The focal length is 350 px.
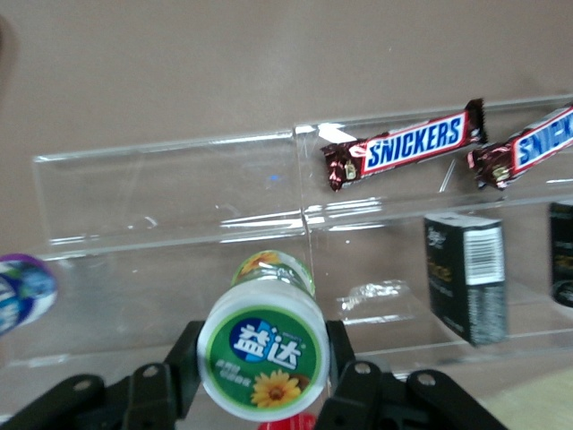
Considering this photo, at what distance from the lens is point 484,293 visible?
0.656 feet

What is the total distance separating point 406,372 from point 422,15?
349 mm

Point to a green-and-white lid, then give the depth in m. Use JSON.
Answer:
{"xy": [263, 348], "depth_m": 0.131}

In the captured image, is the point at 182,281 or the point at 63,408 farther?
the point at 182,281

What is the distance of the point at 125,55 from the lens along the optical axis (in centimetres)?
32.1

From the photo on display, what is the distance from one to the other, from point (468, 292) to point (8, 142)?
40.9cm

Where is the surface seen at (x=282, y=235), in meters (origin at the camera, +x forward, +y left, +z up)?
(0.335, 0.008, -0.019)

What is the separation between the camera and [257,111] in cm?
32.7

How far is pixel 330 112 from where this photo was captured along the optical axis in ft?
1.079

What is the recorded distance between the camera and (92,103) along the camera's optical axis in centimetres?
32.3

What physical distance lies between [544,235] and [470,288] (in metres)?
0.202

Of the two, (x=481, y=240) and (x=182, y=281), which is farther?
(x=182, y=281)

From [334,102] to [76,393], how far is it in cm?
29.9

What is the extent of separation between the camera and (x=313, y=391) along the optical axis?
134mm

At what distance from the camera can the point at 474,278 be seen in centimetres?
19.9

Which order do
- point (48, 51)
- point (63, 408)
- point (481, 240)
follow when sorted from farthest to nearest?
point (48, 51) > point (481, 240) > point (63, 408)

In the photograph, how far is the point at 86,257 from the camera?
334 millimetres

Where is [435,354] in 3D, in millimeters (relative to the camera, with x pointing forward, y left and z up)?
(346, -146, -140)
